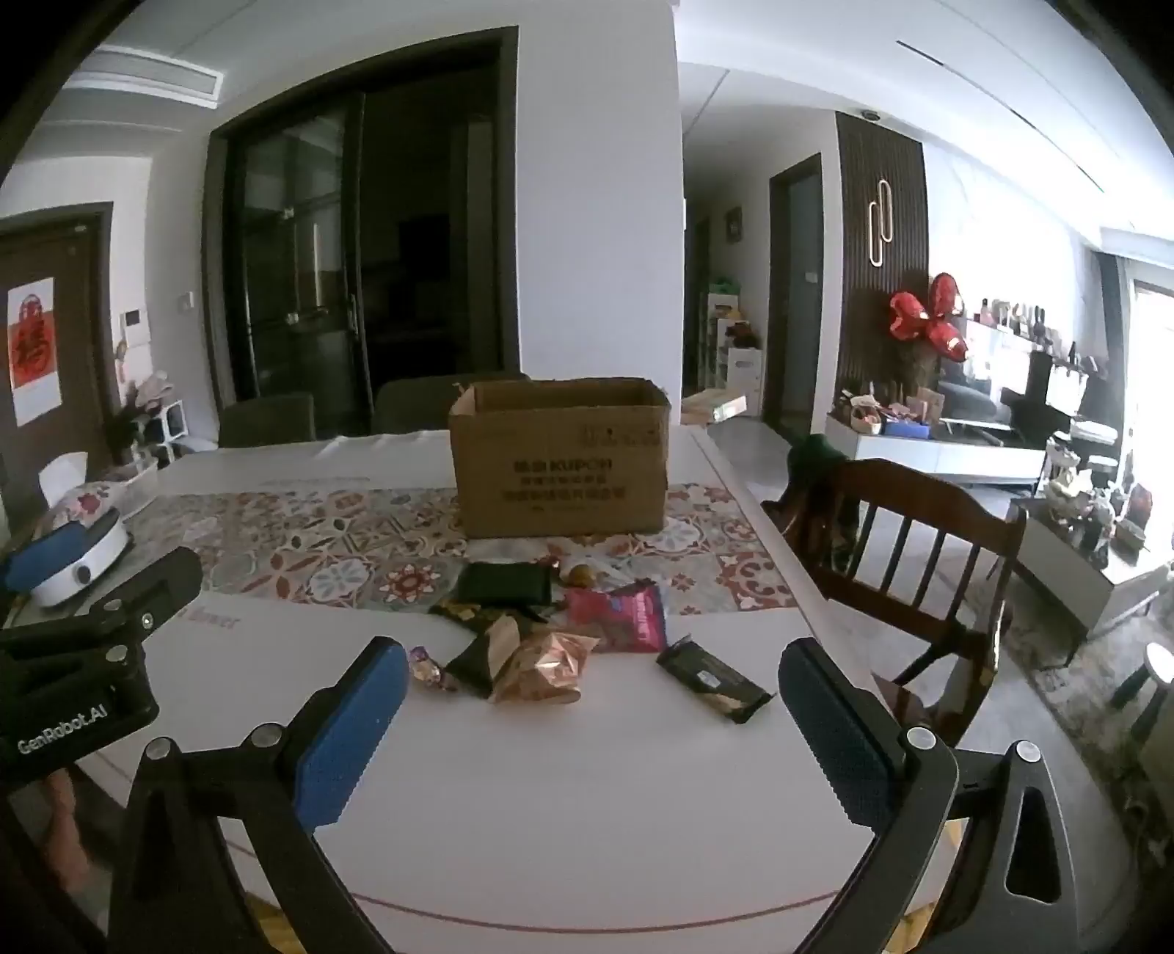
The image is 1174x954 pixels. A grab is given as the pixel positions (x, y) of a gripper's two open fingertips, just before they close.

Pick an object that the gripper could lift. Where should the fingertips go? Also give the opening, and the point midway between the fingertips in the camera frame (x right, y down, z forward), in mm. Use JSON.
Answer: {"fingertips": [[673, 696], [734, 661]], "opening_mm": 61, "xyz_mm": [84, 131, 318]}

